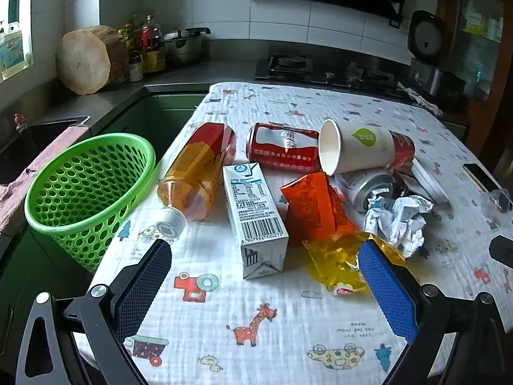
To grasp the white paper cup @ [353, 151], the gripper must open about 2.2in.
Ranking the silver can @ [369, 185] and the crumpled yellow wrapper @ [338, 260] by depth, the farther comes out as the silver can.
